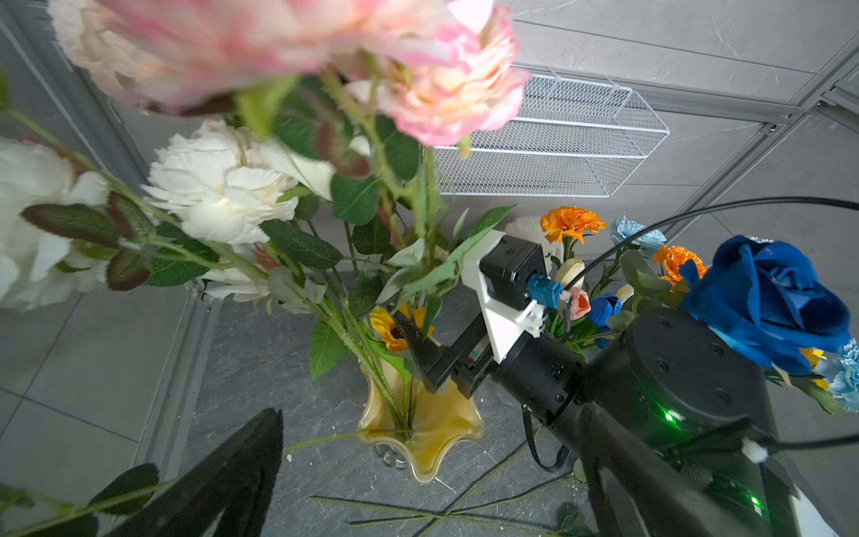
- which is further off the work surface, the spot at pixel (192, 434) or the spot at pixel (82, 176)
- The spot at pixel (82, 176)
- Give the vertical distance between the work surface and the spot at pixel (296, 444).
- 0.0 cm
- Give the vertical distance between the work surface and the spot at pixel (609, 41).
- 47.0 cm
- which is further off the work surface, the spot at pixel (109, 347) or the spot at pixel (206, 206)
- The spot at pixel (206, 206)
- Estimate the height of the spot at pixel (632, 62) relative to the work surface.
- 45.0 cm
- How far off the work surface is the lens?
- 57.3 cm
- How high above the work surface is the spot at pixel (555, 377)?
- 37.2 cm
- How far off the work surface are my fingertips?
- 46.9 cm
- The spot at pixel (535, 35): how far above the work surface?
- 46.3 cm
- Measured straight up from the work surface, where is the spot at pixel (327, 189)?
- 45.7 cm
